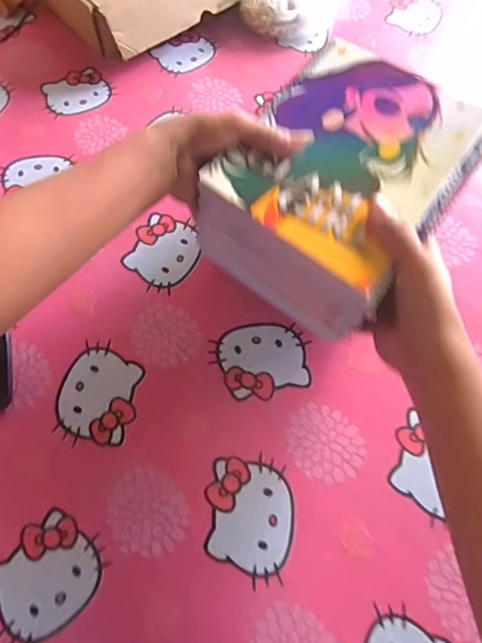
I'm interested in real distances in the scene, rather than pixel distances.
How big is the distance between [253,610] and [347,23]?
27.26 inches

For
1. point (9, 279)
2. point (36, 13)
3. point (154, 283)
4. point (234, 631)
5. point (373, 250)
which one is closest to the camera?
point (9, 279)

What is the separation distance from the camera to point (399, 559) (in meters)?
0.41

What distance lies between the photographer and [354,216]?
353 mm

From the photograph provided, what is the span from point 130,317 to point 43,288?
16.1 centimetres

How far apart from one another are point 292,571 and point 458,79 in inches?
23.83

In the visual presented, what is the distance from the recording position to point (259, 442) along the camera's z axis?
0.43m

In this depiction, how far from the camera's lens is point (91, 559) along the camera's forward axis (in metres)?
0.39

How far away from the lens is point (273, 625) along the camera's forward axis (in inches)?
15.15

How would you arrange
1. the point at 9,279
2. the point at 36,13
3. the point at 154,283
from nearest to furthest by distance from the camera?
1. the point at 9,279
2. the point at 154,283
3. the point at 36,13

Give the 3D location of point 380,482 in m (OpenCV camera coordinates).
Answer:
(0.114, 0.133, 0.430)

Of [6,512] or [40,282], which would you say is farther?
[6,512]

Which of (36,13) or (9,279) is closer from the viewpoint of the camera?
(9,279)

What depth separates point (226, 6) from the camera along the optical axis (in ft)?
1.98

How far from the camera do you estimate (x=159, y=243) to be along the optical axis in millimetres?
494

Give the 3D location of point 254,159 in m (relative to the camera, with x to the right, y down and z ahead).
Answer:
(0.010, -0.125, 0.359)

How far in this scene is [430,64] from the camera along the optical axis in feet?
2.07

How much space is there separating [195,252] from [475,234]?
0.30 metres

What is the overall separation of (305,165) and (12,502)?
0.36m

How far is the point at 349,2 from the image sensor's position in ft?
2.13

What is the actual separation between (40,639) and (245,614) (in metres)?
0.15

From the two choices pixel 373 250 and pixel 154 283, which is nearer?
pixel 373 250

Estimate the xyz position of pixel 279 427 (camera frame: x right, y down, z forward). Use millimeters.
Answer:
(32, 91, 438)
